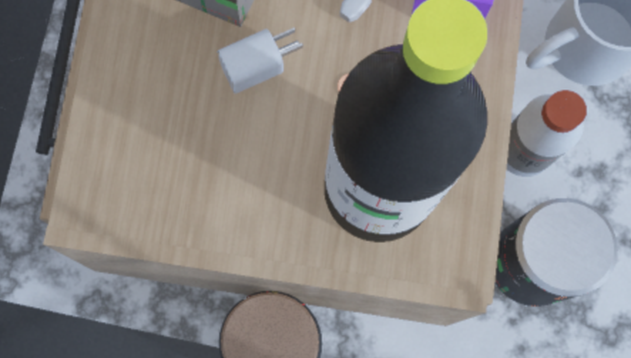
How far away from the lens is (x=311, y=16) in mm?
681

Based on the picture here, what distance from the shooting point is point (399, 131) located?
432 mm

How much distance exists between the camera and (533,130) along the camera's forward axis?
0.74 metres

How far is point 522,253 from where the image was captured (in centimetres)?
71.2

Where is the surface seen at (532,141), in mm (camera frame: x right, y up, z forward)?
(168, 29, 747)

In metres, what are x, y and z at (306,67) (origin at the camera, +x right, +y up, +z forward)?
(-0.007, 0.080, 0.673)

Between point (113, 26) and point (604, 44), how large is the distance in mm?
388

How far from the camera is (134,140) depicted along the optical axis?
25.95 inches

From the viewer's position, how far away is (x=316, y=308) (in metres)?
0.81

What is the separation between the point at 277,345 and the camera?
687 mm

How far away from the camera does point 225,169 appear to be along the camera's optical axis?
2.153 ft

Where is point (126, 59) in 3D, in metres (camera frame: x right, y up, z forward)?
(-0.139, 0.088, 0.672)

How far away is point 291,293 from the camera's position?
72.0 cm
